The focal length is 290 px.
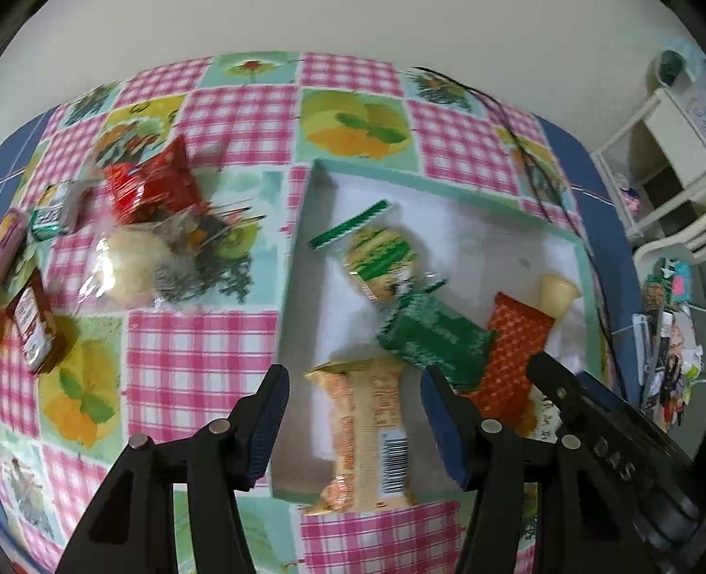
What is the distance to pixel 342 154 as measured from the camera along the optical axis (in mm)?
238

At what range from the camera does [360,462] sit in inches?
4.93

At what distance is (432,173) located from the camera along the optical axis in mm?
253

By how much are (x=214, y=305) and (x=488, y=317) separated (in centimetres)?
21.1

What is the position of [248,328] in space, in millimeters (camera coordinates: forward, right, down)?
(183, -70, 27)

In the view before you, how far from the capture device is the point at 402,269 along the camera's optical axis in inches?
7.55

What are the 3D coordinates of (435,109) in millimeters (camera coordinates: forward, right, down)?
(289, 99, -215)

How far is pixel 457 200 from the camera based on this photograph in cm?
22.9

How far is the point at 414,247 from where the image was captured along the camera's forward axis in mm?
223

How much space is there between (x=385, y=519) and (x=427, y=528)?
0.123 feet

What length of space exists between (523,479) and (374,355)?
0.478 ft

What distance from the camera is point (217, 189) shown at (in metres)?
0.21

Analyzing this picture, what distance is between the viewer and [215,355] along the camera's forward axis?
0.17 meters

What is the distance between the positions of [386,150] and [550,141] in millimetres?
330

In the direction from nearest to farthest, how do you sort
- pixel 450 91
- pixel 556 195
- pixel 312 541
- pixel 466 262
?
1. pixel 312 541
2. pixel 466 262
3. pixel 556 195
4. pixel 450 91

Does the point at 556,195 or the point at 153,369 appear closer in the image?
the point at 153,369

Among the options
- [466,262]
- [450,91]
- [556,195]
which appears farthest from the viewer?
[450,91]

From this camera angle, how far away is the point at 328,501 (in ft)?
0.39

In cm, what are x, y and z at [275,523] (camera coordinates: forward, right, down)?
(14.2, -5.3, 16.1)

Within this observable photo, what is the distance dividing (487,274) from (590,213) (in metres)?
0.28

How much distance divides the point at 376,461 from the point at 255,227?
0.584 feet

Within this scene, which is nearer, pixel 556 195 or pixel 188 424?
pixel 188 424

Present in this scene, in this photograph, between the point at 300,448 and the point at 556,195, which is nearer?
the point at 300,448
